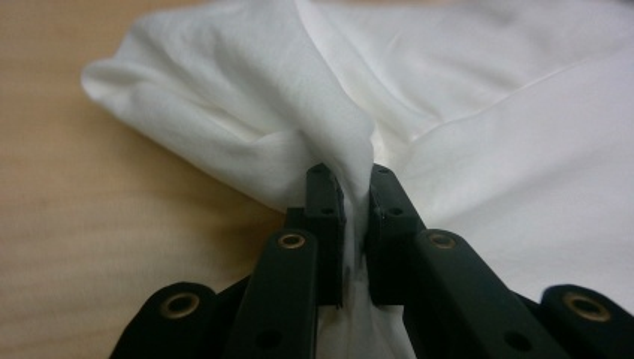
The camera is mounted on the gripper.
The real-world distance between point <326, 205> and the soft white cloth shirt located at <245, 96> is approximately 0.057m.
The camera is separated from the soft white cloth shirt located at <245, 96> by 0.116m.
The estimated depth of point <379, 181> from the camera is 0.094m.
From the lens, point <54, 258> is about 0.112m away.
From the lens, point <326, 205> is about 0.081m away.
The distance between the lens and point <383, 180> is 0.095m.
